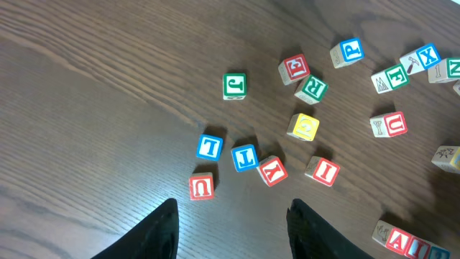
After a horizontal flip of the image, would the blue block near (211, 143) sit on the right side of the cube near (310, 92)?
yes
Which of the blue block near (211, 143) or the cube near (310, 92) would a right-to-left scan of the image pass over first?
the cube
